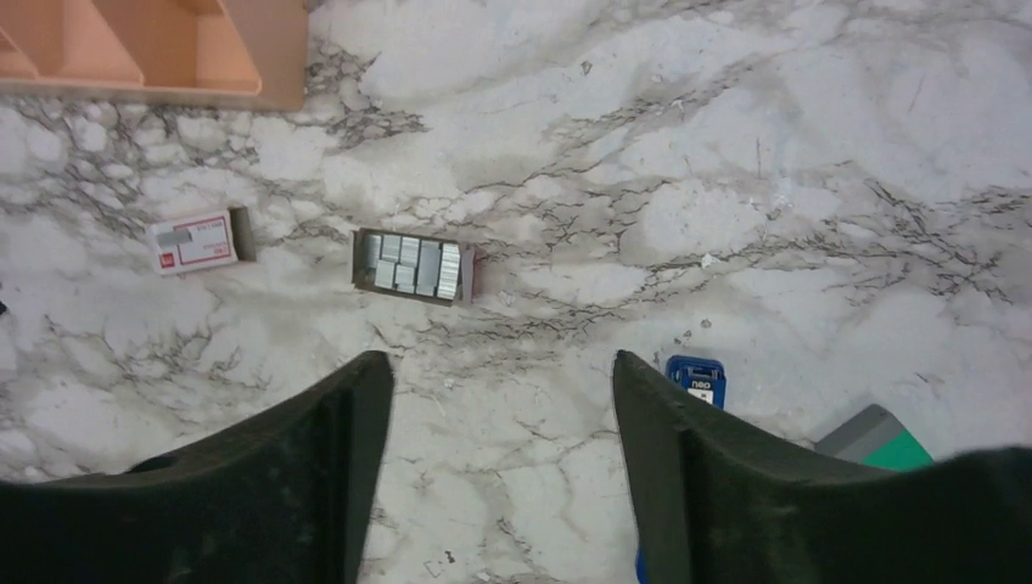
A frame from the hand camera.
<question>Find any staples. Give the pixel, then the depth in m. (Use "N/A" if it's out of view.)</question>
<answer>(415, 265), 0.334 metres</answer>
